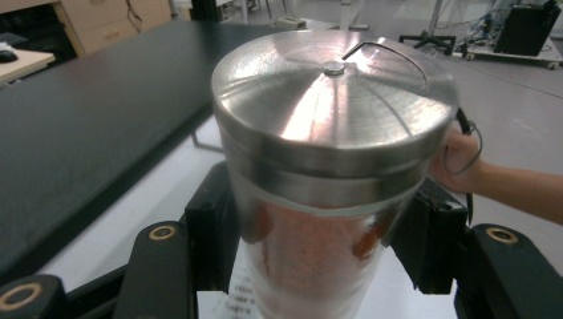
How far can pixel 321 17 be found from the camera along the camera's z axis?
135.13 inches

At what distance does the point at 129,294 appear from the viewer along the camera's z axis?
0.047 meters

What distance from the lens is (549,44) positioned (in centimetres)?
247.5

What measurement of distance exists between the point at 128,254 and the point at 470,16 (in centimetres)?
379.2

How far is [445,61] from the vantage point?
2.439 m

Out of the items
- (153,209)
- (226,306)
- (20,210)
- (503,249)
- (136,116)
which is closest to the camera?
(503,249)

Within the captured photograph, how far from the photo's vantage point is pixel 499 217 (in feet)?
3.493

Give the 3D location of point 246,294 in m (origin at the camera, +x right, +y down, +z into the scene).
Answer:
(-0.040, 0.152, 0.325)

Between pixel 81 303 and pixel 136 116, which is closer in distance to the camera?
pixel 81 303

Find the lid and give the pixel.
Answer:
[336, 100]

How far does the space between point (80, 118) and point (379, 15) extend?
13.276 feet

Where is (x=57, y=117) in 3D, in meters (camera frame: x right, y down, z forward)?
(-0.175, -0.033, 0.223)

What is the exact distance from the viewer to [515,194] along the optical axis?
38.5 centimetres

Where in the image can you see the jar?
(325, 253)

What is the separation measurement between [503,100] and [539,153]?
59.3cm

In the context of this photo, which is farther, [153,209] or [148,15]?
[148,15]

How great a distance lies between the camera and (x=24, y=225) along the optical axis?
0.140 metres

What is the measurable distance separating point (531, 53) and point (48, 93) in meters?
3.055

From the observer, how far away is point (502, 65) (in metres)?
2.355
